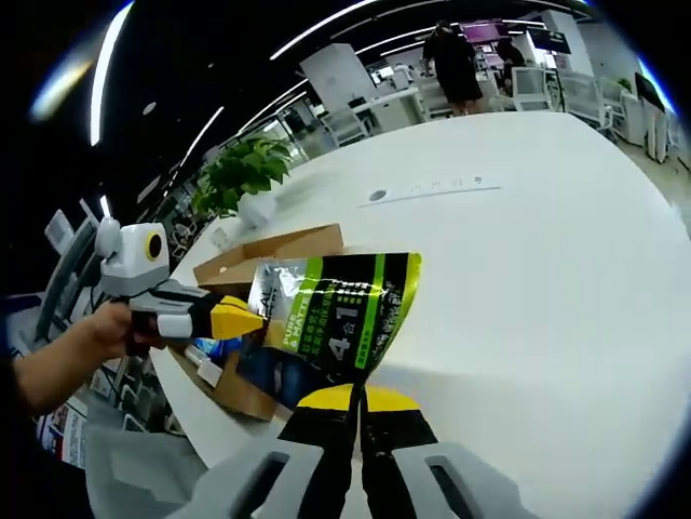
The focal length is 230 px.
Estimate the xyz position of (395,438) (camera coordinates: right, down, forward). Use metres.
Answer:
(0.013, 0.053, 0.062)

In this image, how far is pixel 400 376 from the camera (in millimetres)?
207

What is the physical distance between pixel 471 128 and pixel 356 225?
53.2 centimetres

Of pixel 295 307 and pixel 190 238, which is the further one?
pixel 190 238

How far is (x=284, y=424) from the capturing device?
0.725ft

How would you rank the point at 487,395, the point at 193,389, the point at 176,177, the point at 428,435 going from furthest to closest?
the point at 176,177 → the point at 193,389 → the point at 487,395 → the point at 428,435

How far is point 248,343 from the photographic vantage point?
7.14 inches

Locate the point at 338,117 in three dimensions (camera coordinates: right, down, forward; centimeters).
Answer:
(-24.9, -225.7, 262.4)

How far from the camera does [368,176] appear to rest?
0.572m

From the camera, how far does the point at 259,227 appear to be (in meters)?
0.722

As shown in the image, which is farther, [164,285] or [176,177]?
[176,177]

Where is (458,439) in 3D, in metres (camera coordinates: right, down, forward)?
(0.085, 0.134, 0.141)

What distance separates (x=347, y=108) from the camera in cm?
251.0

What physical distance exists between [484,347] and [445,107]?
10.026 feet

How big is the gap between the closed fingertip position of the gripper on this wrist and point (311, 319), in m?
0.057

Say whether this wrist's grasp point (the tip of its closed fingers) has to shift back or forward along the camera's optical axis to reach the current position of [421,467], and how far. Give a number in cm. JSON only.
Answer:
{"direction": "back", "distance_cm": 8.3}

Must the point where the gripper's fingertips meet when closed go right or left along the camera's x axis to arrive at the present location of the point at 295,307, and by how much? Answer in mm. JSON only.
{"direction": "left", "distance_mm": 58}

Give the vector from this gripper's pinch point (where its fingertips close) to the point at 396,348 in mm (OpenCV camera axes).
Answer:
(31, 19, 102)

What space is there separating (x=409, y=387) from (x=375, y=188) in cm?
43.7

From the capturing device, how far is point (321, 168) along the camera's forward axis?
2.891ft

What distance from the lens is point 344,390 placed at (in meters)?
0.098

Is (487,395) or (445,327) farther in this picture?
(445,327)

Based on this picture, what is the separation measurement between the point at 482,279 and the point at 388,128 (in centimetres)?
302.0

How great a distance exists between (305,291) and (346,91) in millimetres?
5625

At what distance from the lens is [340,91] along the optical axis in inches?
152.91

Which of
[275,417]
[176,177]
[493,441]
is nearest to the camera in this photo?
[493,441]

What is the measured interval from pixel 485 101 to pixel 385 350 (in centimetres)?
291.3
